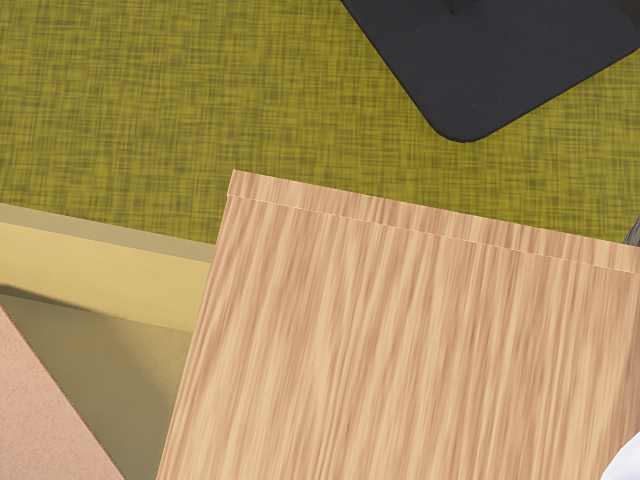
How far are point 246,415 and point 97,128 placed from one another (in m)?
0.42

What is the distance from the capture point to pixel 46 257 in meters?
0.54

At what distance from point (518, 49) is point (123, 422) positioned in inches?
15.30

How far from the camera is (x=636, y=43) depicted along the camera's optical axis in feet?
2.73

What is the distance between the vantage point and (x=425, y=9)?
84.2 centimetres

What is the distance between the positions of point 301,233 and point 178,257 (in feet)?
0.20

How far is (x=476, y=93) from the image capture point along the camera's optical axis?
820 millimetres

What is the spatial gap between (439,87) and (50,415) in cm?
36.8

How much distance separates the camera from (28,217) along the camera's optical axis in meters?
0.51

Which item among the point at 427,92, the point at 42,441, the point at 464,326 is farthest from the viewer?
the point at 427,92

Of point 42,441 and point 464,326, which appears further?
point 42,441

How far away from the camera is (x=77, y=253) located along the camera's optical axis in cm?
52.8

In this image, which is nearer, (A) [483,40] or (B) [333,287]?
(B) [333,287]

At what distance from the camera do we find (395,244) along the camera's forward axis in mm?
467

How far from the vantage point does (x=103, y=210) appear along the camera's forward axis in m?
0.80

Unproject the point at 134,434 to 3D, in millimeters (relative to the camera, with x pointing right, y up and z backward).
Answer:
(-86, -90, -588)

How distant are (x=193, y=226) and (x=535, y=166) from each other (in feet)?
0.72

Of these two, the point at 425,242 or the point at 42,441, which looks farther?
the point at 42,441

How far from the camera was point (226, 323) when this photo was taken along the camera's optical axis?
17.96 inches

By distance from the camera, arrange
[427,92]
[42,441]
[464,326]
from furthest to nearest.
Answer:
[427,92]
[42,441]
[464,326]

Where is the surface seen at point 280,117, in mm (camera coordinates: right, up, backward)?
(-26, 79, -825)

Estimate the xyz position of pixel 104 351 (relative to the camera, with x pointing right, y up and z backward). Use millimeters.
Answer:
(-102, -53, -602)

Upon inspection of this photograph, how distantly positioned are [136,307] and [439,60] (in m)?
0.33
